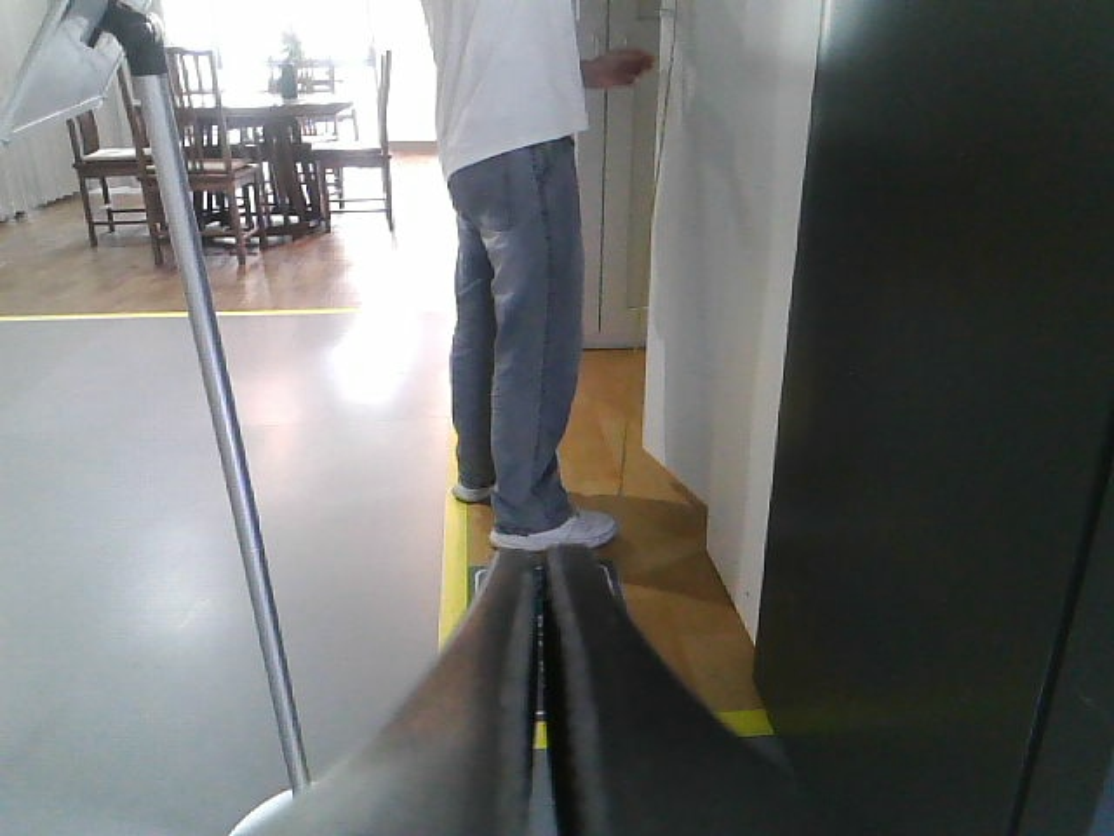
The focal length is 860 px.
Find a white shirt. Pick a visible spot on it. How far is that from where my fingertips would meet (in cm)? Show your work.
Where the fingertips would meet: pixel (539, 594), depth ≈ 12.0 cm
White shirt: pixel (505, 53), depth ≈ 144.5 cm
Forward = object depth - fingertip depth = 144.5 - 12.0 = 132.5 cm
Right of the fingertips ≈ -5.5 cm
Down from the fingertips ≈ -57.7 cm
Straight-line distance = √(forward² + right² + down²) = √(132.5² + (-5.5)² + (-57.7)²) = 144.6 cm
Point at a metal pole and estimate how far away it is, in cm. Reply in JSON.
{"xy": [152, 87], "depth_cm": 71.7}
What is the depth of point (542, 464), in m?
1.76
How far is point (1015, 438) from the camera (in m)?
0.71
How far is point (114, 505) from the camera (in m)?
2.11
